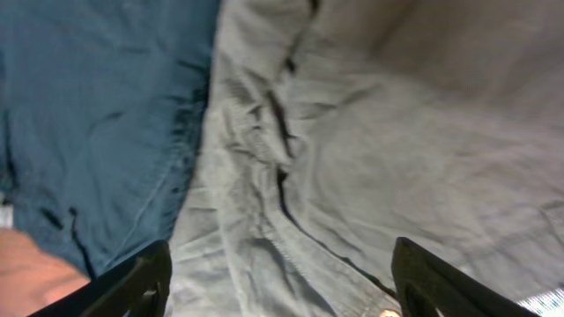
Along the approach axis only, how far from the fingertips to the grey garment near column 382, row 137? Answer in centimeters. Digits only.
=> 11.1
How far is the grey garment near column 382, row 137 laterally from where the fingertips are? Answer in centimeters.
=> 7.0 to the right
